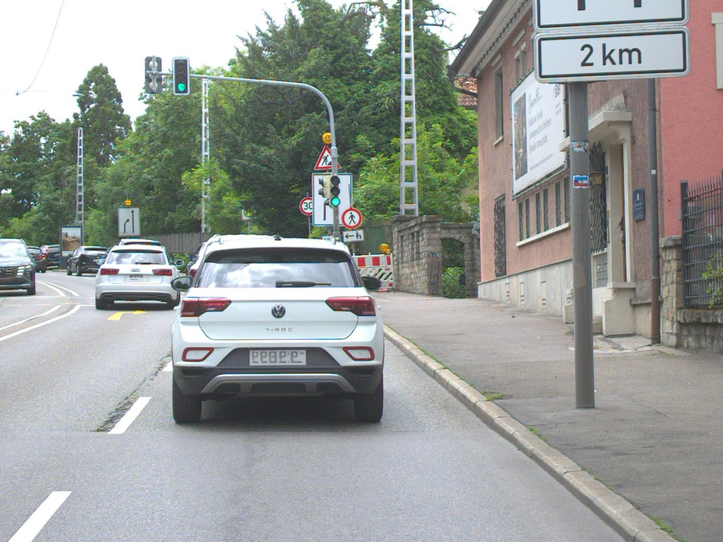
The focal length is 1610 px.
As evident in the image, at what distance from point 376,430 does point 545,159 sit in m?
17.9

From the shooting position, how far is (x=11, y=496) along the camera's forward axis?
9.64 metres

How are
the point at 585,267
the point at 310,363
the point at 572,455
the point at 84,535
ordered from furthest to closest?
1. the point at 585,267
2. the point at 310,363
3. the point at 572,455
4. the point at 84,535

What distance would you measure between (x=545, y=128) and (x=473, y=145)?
26827 millimetres

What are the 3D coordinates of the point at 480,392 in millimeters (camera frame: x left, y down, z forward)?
(-1131, 1143, 15265)

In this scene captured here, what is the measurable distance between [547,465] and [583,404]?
3.01 metres

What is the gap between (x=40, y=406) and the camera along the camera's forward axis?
14.8m

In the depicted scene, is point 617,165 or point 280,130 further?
point 280,130

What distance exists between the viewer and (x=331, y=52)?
180 ft

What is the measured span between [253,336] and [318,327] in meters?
0.51

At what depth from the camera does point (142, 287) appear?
35.0m

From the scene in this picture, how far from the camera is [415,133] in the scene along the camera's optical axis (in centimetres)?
4463

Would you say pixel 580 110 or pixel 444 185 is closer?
pixel 580 110

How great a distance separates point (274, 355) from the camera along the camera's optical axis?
12.4m

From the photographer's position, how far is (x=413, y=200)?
4991 centimetres

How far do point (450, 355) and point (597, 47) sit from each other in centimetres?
760

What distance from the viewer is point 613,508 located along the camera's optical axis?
869cm

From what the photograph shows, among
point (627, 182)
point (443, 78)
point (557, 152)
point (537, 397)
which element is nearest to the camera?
point (537, 397)

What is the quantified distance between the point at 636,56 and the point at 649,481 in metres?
4.58

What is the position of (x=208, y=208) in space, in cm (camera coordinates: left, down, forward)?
(748, -301, 7837)

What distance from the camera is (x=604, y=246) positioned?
82.2 ft

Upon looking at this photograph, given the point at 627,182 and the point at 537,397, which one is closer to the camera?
the point at 537,397

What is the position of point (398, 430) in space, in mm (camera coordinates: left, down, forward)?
(-296, 1284, 13042)
